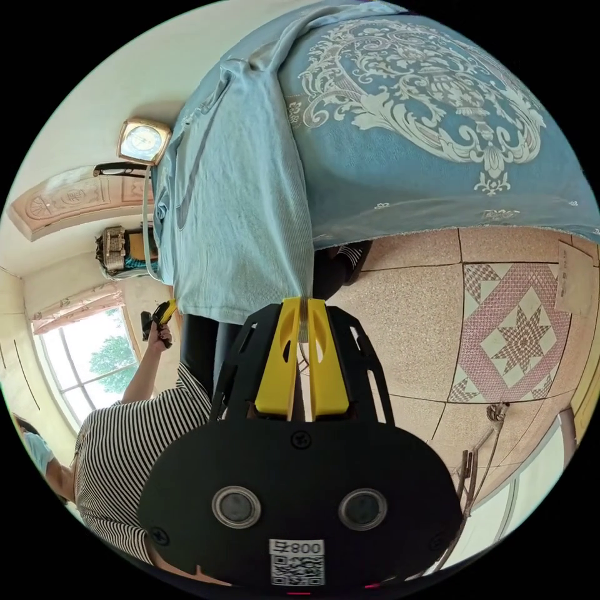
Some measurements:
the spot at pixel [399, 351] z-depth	74.7 cm
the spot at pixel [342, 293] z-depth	86.5 cm
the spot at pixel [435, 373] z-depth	64.2 cm
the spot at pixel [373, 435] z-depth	4.4 cm
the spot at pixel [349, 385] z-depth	6.6 cm
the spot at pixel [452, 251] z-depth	48.5 cm
